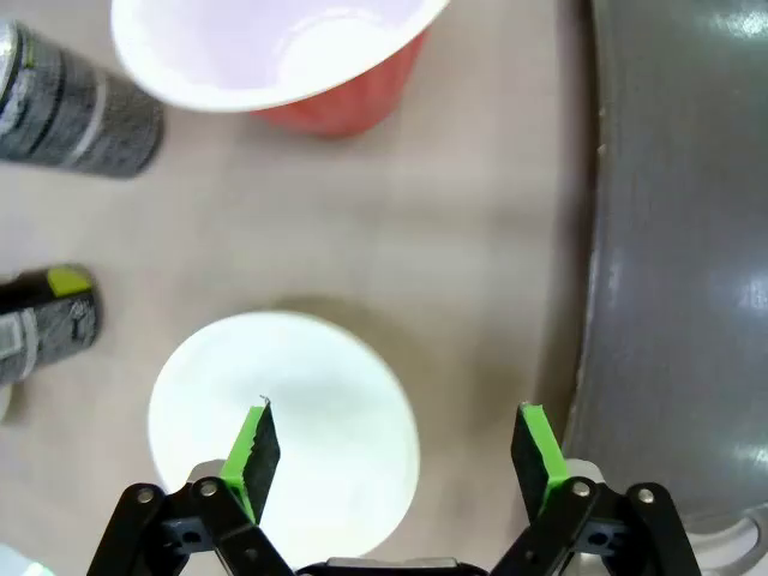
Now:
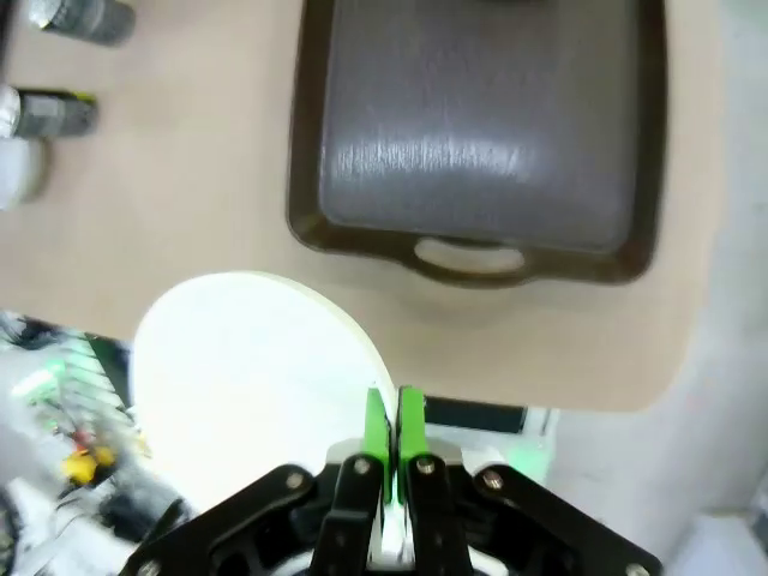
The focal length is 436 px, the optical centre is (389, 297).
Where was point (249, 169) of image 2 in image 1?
[443, 471]
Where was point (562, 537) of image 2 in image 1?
on the gripper
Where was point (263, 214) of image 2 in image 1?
[463, 530]
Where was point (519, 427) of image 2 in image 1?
out of view
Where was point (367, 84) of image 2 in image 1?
[654, 344]
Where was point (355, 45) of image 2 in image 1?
[642, 274]
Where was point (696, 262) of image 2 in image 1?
out of view
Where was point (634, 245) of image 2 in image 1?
out of view
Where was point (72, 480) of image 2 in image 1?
out of view
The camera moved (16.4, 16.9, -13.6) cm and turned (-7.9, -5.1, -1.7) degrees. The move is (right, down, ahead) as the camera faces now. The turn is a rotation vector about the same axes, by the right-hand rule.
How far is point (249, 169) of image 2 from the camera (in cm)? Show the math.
Same point in image 1: (443, 471)
Lens distortion: too large to triangulate
Depth: about 35.0 cm
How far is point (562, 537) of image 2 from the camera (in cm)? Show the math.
Same point in image 1: it moves with the camera, so can't triangulate
Depth: about 7.7 cm
